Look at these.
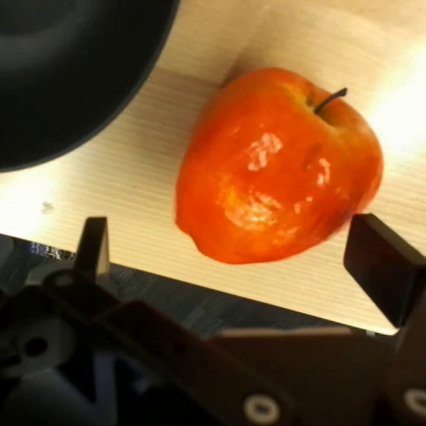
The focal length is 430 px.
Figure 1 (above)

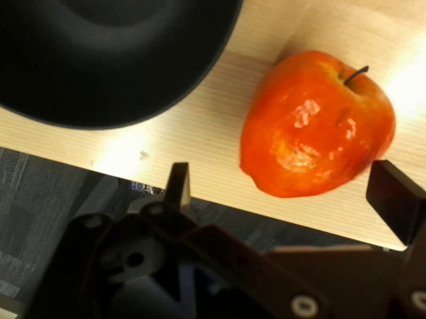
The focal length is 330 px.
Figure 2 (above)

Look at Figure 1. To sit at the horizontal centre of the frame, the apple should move left.
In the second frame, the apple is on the right.
